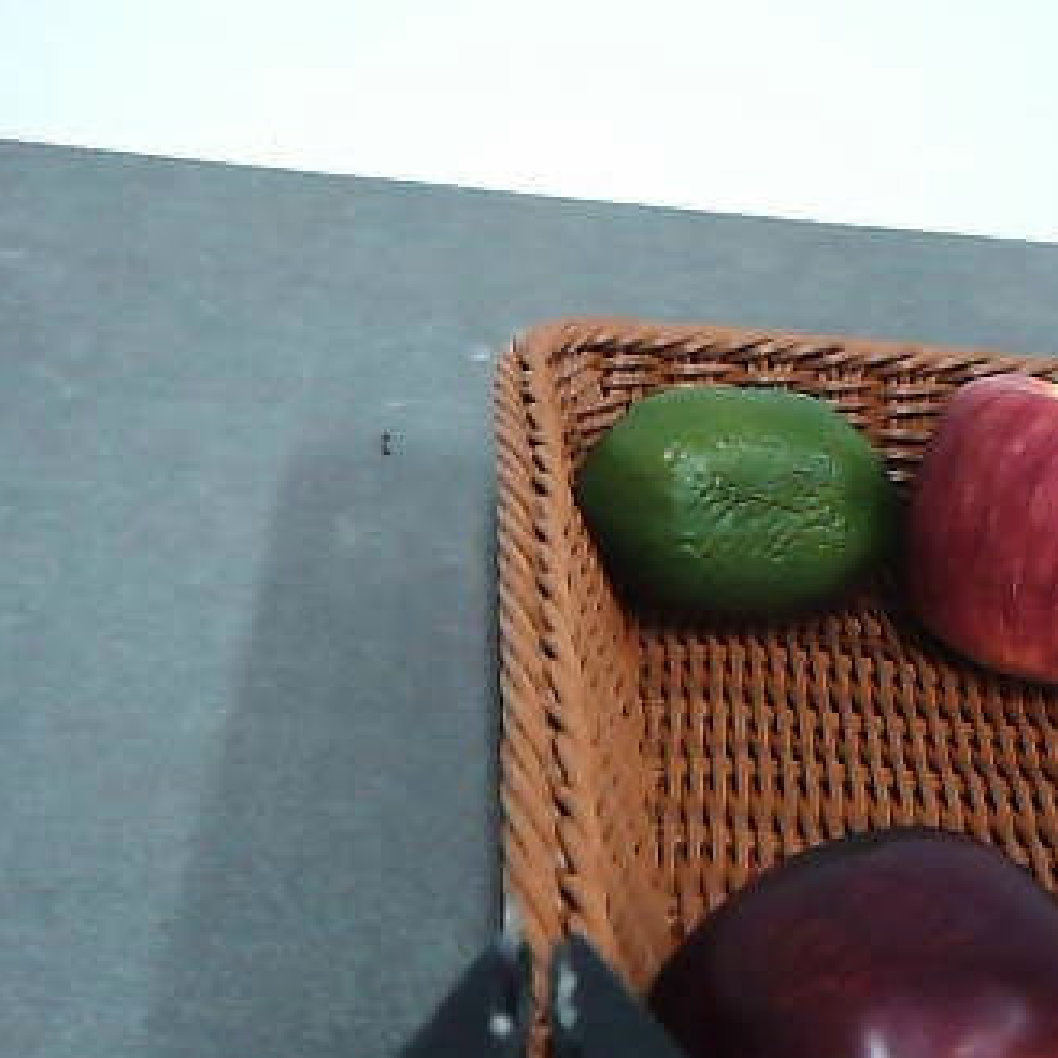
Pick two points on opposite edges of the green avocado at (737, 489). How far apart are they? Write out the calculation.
True span ≈ 5.7 cm
Opposite edges: (737, 388), (737, 620)
Span in the image = 620 - 388 = 232 px
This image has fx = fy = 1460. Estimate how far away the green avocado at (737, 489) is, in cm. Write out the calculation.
Depth = focal length * true span / span in the image = 1460 * 5.7 / 232 = 35.9 cm
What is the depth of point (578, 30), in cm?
67.3
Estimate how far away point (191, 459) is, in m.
0.44
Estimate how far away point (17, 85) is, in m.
0.68
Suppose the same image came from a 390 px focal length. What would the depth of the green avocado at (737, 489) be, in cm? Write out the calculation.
Depth = focal length * true span / span in the image = 390 * 5.7 / 232 = 9.6 cm
